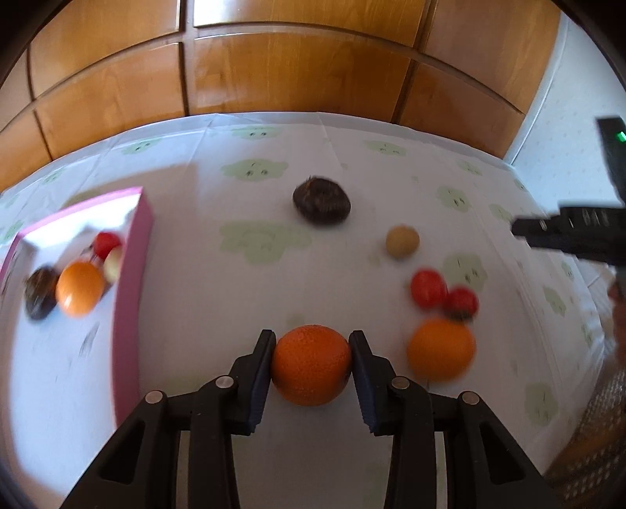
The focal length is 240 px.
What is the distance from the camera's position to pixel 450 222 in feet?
0.732

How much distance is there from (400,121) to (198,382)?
510mm

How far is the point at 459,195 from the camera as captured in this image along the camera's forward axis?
0.263m

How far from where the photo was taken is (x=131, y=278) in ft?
0.385

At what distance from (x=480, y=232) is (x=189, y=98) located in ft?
1.565

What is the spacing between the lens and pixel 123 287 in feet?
0.343

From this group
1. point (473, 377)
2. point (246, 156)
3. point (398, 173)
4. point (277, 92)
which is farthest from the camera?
point (277, 92)

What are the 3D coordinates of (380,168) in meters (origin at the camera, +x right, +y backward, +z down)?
(0.082, -0.258, -0.124)

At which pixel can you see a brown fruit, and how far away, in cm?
(402, 242), 16.9 cm

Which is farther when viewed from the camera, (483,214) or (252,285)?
(483,214)

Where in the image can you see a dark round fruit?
(321,206)

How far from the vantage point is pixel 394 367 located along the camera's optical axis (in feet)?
0.428

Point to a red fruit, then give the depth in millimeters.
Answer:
[106,243], 120 millimeters

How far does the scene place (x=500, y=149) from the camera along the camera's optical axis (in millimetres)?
430

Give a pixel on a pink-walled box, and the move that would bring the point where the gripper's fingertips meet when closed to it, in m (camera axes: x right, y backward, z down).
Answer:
(133,274), offset (-0.112, 0.008, -0.034)

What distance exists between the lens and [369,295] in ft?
0.519

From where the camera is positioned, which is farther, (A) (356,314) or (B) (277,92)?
(B) (277,92)

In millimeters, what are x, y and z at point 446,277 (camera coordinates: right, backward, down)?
(112, -178, 4)

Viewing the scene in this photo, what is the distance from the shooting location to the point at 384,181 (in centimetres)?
24.3

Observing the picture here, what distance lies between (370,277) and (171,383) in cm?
14.5

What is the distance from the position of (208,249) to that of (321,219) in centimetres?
8.6
